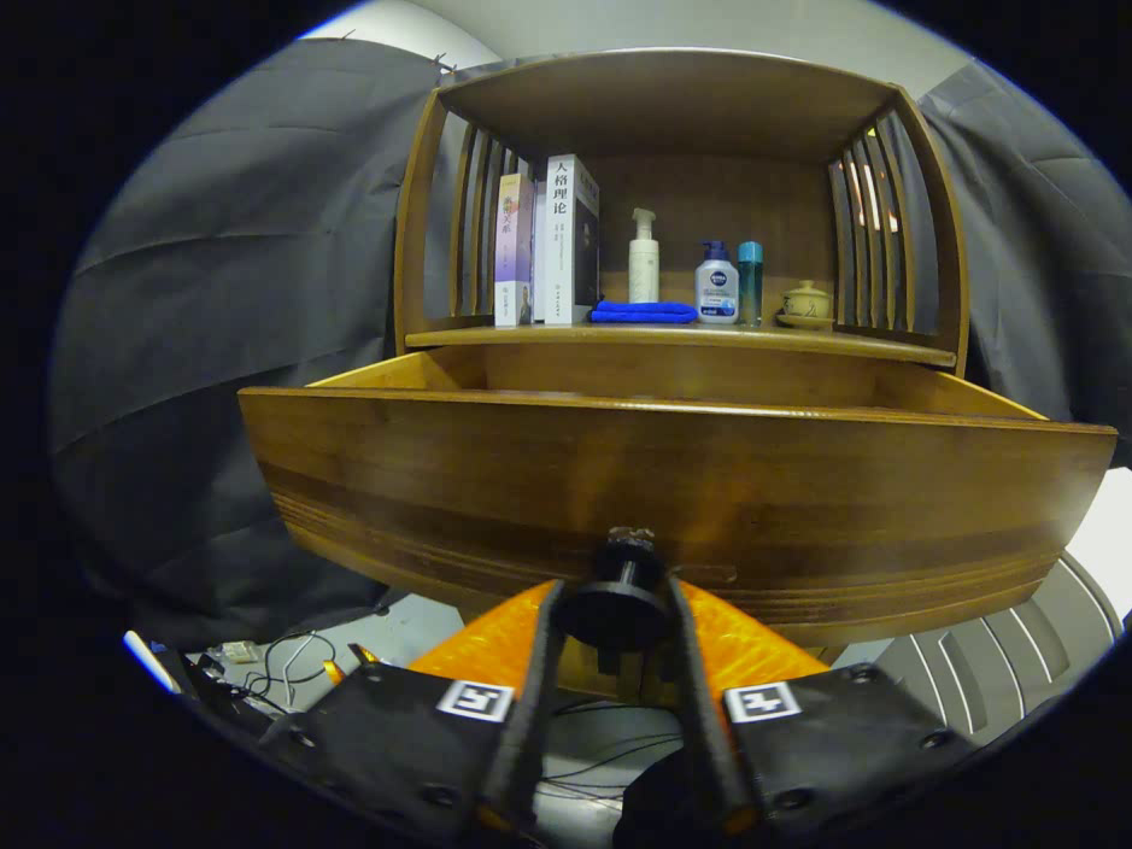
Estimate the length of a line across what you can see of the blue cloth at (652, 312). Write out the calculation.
Physical size ≈ 13.1 cm
Edges: (592, 311), (696, 314)
Size in the image = √((696 − 592)² + (314 − 311)²) = 104 px
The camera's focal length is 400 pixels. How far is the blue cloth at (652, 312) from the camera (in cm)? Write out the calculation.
Depth = focal length × physical size / size in the image = 400 × 13.1 / 104 = 50.4 cm
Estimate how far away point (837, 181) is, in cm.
45.8
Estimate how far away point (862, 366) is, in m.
0.367
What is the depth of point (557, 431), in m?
0.136
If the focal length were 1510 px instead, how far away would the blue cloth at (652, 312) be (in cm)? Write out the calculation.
Depth = focal length × physical size / size in the image = 1510 × 13.1 / 104 = 190.2 cm
